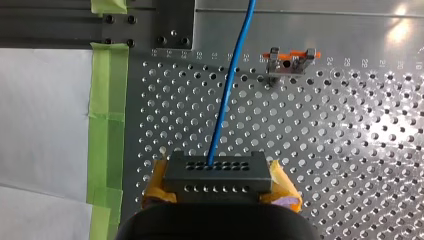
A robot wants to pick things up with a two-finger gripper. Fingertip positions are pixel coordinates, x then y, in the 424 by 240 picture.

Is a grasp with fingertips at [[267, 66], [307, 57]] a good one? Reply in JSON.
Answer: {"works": false, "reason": "too_narrow"}

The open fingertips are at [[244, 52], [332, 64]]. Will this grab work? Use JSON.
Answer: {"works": true}

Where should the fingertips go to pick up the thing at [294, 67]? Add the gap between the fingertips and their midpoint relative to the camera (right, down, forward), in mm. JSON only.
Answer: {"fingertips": [[284, 81], [289, 41]], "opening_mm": 32, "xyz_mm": [59, -53, 240]}

